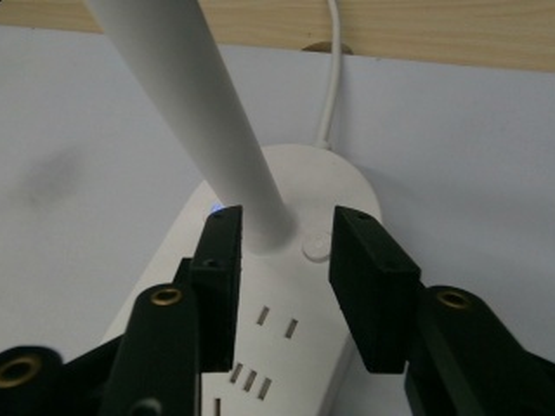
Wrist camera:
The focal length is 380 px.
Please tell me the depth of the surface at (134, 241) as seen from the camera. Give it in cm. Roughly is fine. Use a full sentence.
In this image, the depth of the surface at (134, 241) is roughly 22 centimeters.
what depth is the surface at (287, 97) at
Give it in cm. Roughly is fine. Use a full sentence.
The distance between the lens and the surface at (287, 97) is 25 centimeters.
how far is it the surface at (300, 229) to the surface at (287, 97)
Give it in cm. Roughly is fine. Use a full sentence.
The estimated distance from the surface at (287, 97) to the surface at (300, 229) is 12 centimeters.
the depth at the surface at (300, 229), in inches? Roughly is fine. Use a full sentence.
The surface at (300, 229) lies at roughly 7 inches from the camera.
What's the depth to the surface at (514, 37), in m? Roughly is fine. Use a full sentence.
The surface at (514, 37) sits 0.25 meters from the camera.
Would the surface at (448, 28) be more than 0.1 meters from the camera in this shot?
yes
